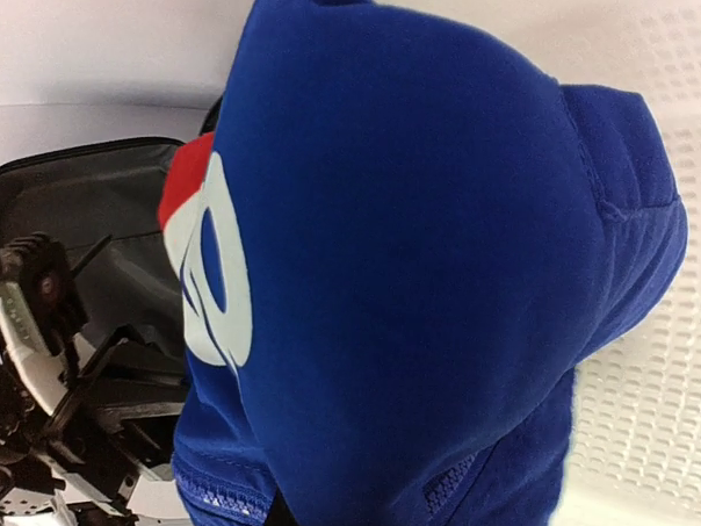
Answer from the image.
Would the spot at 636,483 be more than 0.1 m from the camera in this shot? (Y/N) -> Y
